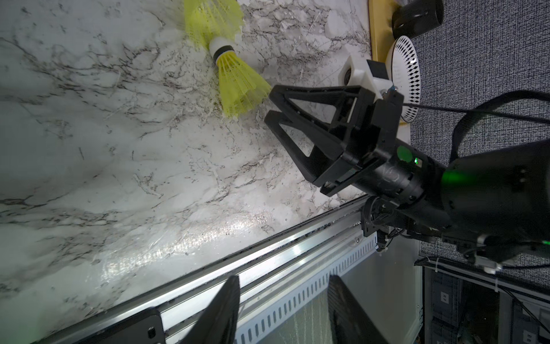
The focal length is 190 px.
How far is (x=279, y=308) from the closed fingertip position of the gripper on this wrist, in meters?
0.26

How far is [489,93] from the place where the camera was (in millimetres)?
548

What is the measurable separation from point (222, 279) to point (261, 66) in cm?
27.8

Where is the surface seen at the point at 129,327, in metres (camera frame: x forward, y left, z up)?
(0.182, 0.143, -0.135)

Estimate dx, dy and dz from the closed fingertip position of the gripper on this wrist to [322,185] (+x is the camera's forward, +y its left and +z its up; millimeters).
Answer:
(87, -40, 42)

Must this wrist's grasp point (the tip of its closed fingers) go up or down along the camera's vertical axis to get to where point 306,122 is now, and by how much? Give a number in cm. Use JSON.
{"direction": "up", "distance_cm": 8.8}

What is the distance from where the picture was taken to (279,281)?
0.998 feet

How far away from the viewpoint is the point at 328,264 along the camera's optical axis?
0.38 metres

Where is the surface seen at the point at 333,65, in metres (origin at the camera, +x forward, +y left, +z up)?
(0.375, -0.104, 0.202)

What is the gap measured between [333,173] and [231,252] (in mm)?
173

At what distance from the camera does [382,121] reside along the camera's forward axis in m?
0.14

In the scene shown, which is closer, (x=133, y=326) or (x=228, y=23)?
(x=133, y=326)

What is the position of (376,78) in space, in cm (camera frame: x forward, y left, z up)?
(19.5, -9.8, 9.3)

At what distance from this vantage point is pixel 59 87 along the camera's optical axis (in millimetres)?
156

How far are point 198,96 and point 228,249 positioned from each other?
0.592ft

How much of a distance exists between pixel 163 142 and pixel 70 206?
8.8 centimetres

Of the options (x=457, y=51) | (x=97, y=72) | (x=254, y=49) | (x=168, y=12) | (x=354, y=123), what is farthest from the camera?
(x=457, y=51)

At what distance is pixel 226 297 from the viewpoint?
0.250 feet

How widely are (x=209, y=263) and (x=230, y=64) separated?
220 millimetres

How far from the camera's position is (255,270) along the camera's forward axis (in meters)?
0.28

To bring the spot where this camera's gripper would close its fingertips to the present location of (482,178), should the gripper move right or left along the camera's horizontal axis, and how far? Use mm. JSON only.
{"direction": "right", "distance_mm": 129}

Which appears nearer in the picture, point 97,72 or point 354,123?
point 354,123

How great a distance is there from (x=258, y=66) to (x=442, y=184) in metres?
0.25

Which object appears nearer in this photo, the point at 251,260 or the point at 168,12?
the point at 168,12

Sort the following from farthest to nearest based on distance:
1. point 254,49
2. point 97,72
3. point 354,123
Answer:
1. point 254,49
2. point 97,72
3. point 354,123

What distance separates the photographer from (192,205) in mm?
221

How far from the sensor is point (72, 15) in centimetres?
15.9
